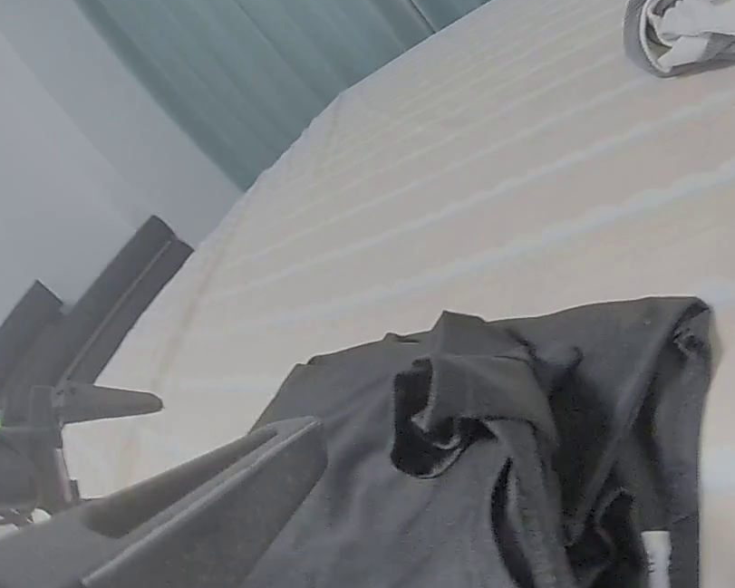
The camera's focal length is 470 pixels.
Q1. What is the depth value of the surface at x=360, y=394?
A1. The range from the camera to the surface at x=360, y=394 is 27.0 centimeters.

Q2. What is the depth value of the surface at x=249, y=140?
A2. The range from the camera to the surface at x=249, y=140 is 227.1 centimeters.

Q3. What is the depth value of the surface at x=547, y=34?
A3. The range from the camera to the surface at x=547, y=34 is 53.0 centimeters.

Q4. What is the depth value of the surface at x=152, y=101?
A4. The range from the camera to the surface at x=152, y=101 is 242.0 centimeters.

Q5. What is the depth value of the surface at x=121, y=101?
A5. The range from the camera to the surface at x=121, y=101 is 235.2 centimeters.

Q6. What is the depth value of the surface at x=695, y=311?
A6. The range from the camera to the surface at x=695, y=311 is 15.8 centimeters.

